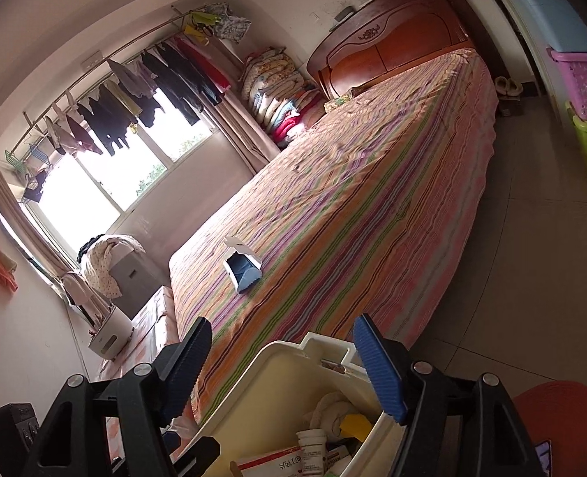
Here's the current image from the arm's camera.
**Which is farther away in this picture, the spot at pixel (x=259, y=177) or the spot at pixel (x=102, y=210)?**
The spot at pixel (x=102, y=210)

**Work out how far the spot at pixel (x=347, y=50) is from the spot at pixel (x=163, y=70). Use metres.**
~1.72 metres

**What's the range from the camera to the spot at pixel (x=253, y=278) (metres)?**
~0.40 metres

**Camera-to-spot at pixel (x=163, y=70) range (metres)?**
~1.84 metres

**Of the spot at pixel (x=347, y=50) and the spot at pixel (x=234, y=266), which sits deeper in the scene?**
The spot at pixel (x=347, y=50)

**How far away does the spot at pixel (x=190, y=309) sit from the point where this was shot (metres)?**
~0.53 metres

